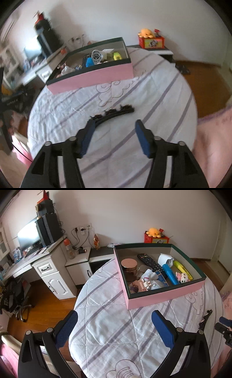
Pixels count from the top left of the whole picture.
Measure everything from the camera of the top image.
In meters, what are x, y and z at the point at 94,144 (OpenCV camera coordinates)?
(-0.035, 0.080, 0.141)

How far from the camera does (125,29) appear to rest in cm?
94.0

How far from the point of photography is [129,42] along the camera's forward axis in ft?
3.602

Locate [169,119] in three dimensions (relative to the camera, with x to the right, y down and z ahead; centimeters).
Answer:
(9.8, 3.6, 13.3)

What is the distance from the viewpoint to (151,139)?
7.5 centimetres

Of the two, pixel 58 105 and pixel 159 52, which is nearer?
pixel 58 105

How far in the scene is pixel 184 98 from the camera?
149mm

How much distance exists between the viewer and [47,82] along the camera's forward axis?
0.229 m

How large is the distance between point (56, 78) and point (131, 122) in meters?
0.234

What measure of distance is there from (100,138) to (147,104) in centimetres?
10.6

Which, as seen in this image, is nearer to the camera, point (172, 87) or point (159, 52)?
point (172, 87)

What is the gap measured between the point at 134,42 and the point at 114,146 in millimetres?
1358

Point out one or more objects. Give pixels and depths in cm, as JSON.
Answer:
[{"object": "orange plush", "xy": [146, 32], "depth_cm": 80.9}]

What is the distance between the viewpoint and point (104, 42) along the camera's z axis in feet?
1.119

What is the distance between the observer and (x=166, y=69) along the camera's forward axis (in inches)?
8.37

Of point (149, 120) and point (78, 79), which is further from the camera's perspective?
point (78, 79)

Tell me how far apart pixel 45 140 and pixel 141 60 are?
14.37 inches

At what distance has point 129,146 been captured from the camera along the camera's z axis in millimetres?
125
